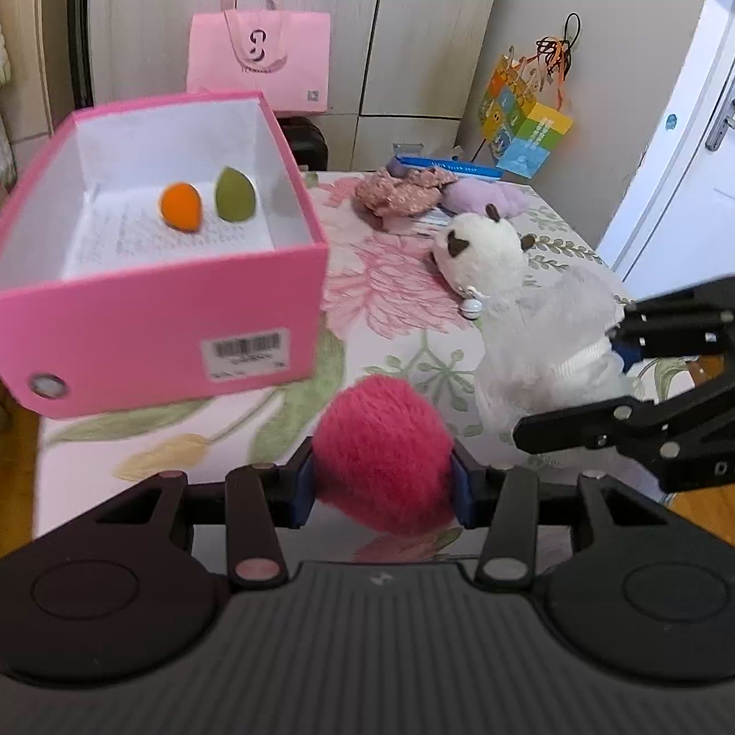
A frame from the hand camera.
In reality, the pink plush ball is 4.5 centimetres wide.
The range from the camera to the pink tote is 72.5 centimetres.
